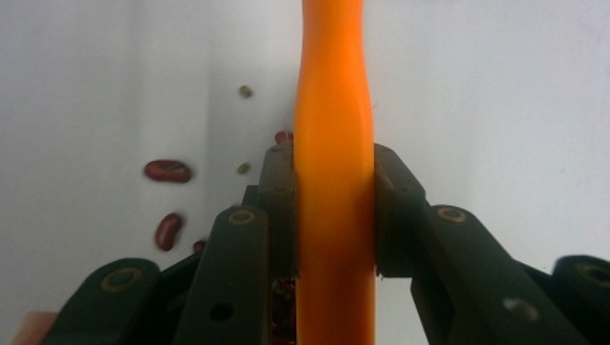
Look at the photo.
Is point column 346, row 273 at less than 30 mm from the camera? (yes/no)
No.
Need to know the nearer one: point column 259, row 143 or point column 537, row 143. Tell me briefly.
Point column 259, row 143 is nearer.
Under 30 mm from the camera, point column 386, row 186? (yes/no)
No.
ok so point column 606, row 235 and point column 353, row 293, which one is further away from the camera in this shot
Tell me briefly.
Point column 606, row 235 sits farther back.
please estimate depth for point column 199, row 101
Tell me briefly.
It's about 126 mm away.
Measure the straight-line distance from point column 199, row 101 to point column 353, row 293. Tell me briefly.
Looks like 96 mm.
